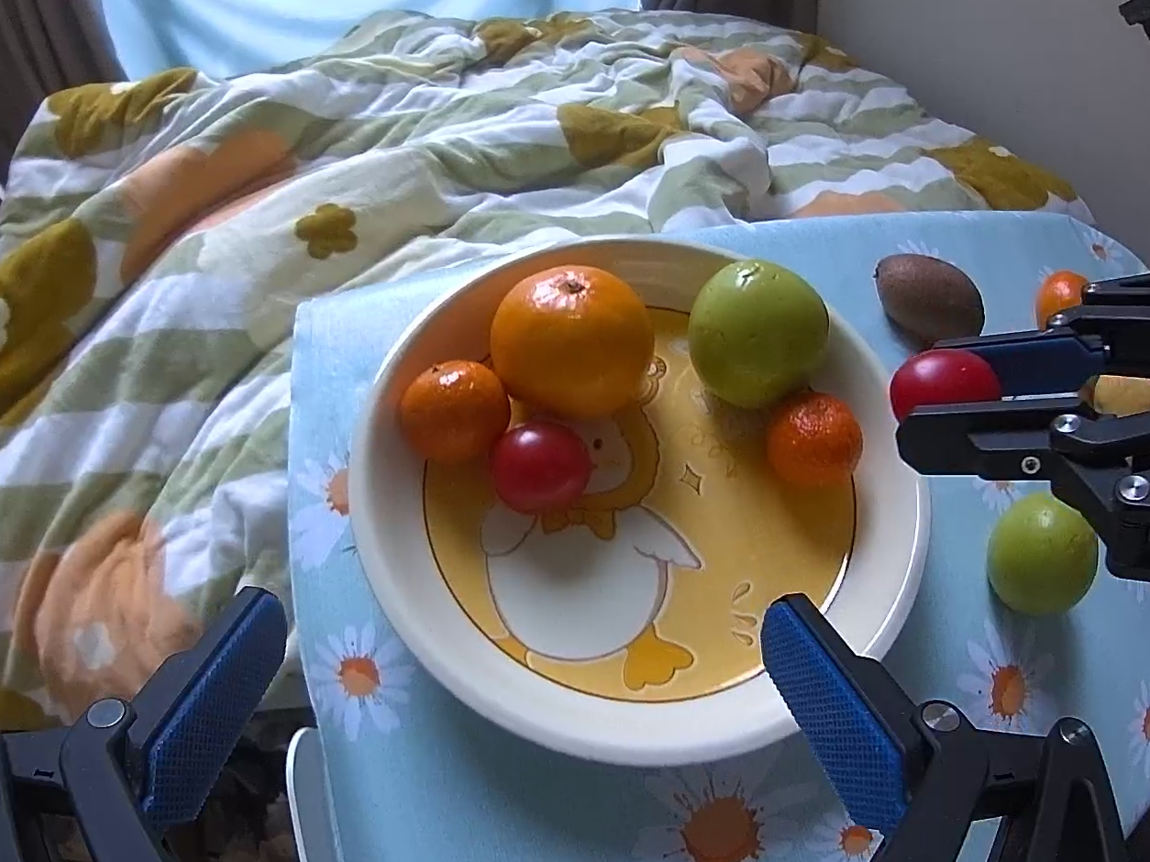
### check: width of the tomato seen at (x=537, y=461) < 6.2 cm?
Yes.

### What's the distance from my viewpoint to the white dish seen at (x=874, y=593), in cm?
About 15.1 cm.

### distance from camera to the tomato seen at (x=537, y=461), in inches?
About 7.0 in.

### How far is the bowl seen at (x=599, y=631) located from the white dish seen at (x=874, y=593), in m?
About 0.091 m.

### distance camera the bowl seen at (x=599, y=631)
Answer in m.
About 0.171 m.

